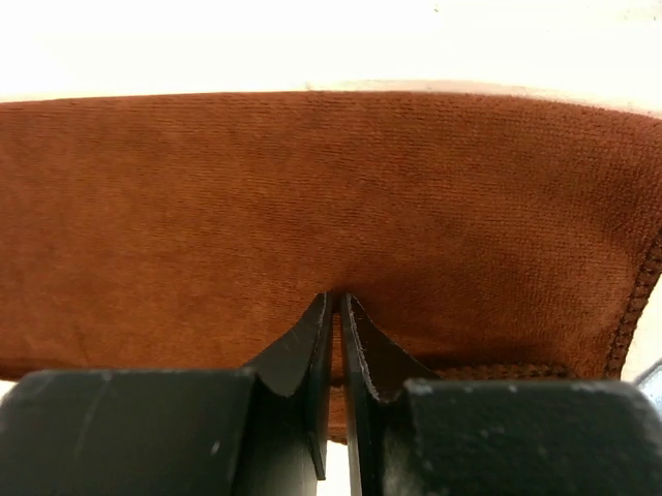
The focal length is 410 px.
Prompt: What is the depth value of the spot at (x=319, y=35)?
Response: ~4.7 inches

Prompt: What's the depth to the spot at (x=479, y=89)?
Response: ~4.5 inches

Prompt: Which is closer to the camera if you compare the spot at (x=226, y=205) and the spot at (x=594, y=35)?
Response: the spot at (x=594, y=35)

